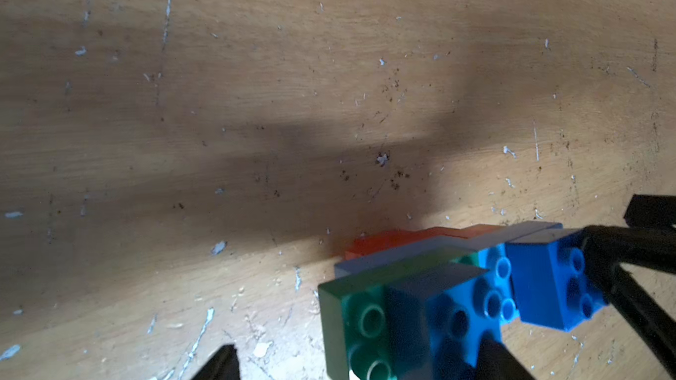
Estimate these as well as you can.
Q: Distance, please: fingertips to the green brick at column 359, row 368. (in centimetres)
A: 0.3
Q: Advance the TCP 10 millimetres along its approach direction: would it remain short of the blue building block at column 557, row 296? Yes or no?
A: yes
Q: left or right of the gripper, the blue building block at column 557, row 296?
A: right
